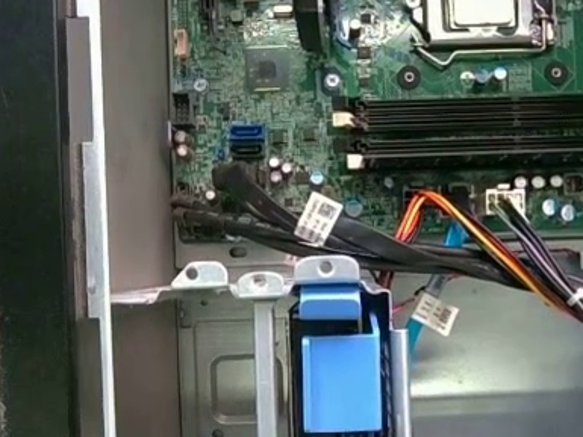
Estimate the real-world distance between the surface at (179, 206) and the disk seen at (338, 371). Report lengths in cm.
Roughly 14.7 cm
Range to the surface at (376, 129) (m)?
Roughly 0.293 m
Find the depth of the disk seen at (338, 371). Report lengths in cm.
Roughly 15.8 cm
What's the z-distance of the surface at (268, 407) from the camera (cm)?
Roughly 16.1 cm
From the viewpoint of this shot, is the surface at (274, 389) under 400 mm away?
Yes
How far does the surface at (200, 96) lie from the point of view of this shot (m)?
Roughly 0.309 m
